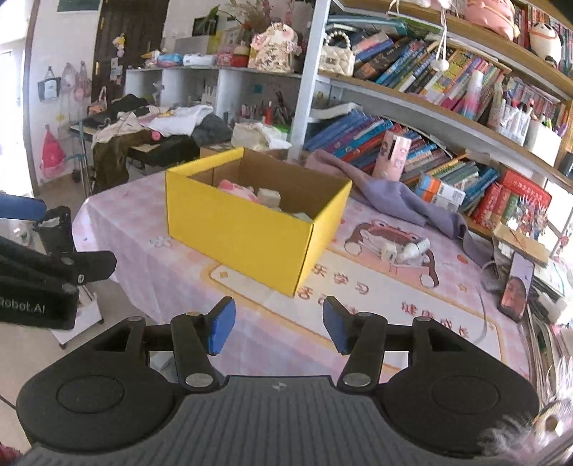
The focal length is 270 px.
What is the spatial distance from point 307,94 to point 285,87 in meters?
0.37

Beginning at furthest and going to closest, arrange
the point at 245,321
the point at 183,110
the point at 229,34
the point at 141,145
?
the point at 229,34 → the point at 183,110 → the point at 141,145 → the point at 245,321

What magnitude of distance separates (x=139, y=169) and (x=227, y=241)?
723mm

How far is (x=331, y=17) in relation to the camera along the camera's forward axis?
587mm

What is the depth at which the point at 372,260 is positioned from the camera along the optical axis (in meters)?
0.47

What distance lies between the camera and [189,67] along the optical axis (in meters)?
0.97

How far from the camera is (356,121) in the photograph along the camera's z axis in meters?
0.77

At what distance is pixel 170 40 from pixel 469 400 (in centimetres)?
184.4

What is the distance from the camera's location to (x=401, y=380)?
0.173 ft

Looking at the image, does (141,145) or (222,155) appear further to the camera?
(141,145)

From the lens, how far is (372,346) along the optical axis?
7.1cm

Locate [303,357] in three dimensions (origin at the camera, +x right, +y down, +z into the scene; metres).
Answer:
(0.030, 0.139, 0.291)

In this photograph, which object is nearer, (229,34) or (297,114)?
(297,114)

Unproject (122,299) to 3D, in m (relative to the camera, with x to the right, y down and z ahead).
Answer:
(-0.757, 0.293, 1.115)

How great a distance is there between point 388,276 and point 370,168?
47.9 centimetres

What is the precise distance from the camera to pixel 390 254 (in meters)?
0.47

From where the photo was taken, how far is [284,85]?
1.03 metres

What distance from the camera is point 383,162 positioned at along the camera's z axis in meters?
0.71

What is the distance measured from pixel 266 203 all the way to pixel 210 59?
0.89 meters

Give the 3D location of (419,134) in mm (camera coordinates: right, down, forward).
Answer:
(434, -319, 692)

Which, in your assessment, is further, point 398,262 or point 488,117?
point 488,117

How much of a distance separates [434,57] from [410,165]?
365mm

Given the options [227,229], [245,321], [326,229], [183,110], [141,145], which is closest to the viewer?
[245,321]
